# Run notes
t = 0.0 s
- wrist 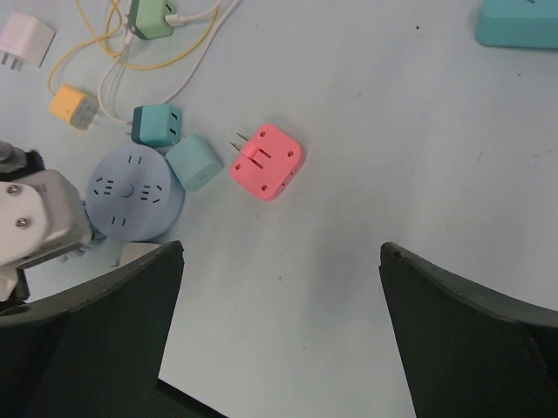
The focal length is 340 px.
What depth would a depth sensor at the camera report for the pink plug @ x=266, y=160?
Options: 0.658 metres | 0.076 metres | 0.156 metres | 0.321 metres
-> 0.321 metres
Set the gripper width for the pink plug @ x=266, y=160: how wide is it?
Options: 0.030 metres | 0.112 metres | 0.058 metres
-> 0.058 metres
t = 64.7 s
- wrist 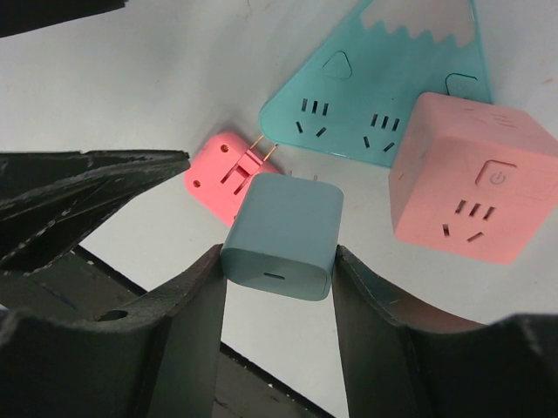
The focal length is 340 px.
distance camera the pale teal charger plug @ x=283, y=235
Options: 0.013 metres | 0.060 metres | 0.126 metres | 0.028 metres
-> 0.126 metres
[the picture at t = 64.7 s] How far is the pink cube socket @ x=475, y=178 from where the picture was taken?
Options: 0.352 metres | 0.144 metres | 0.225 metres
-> 0.144 metres
